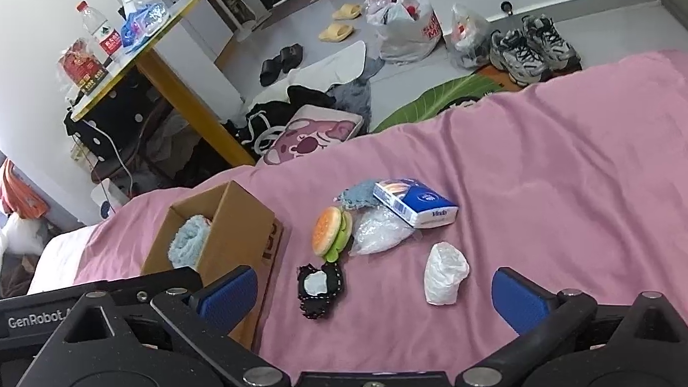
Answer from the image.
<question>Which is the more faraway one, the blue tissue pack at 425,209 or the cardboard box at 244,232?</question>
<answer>For the blue tissue pack at 425,209 versus the cardboard box at 244,232, the deeper object is the cardboard box.</answer>
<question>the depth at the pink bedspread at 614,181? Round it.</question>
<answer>The depth at the pink bedspread at 614,181 is 28 cm.</answer>
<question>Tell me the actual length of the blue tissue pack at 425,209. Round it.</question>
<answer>The actual length of the blue tissue pack at 425,209 is close to 8 cm.</answer>
